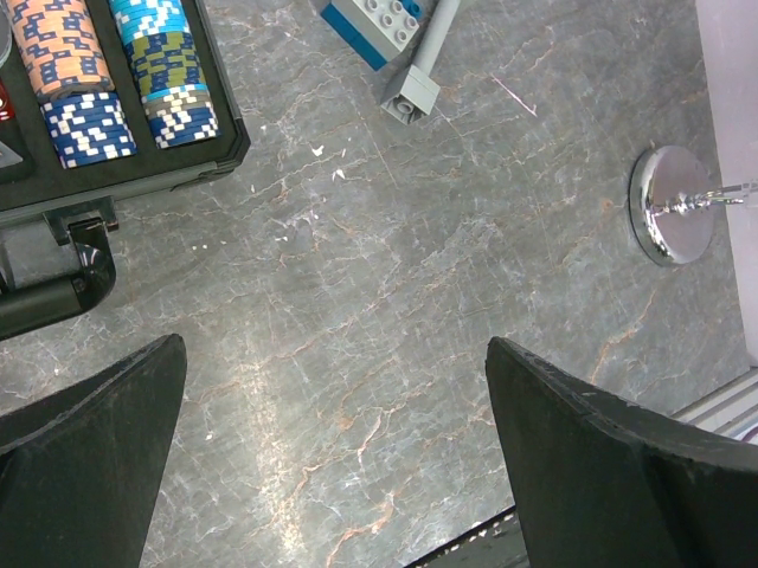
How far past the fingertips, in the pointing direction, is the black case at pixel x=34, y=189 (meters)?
0.128 m
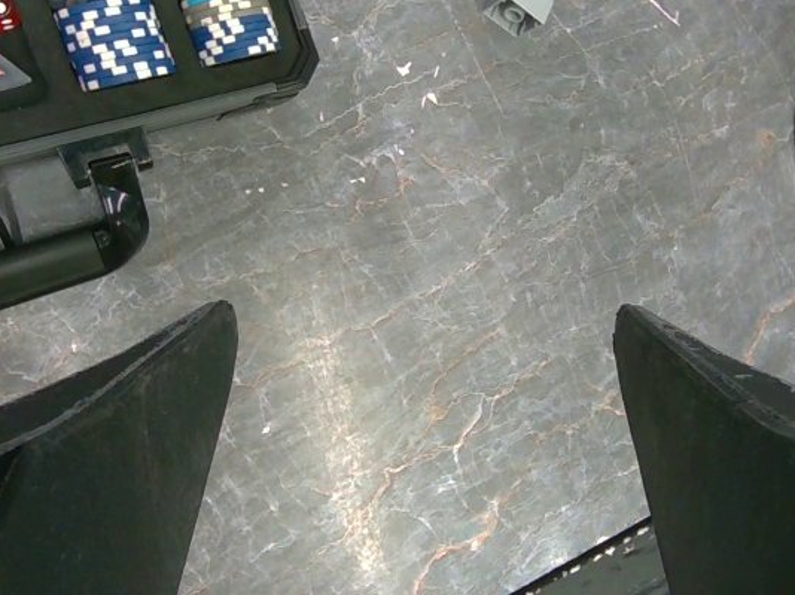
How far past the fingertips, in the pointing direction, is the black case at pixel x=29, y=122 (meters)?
0.124 m
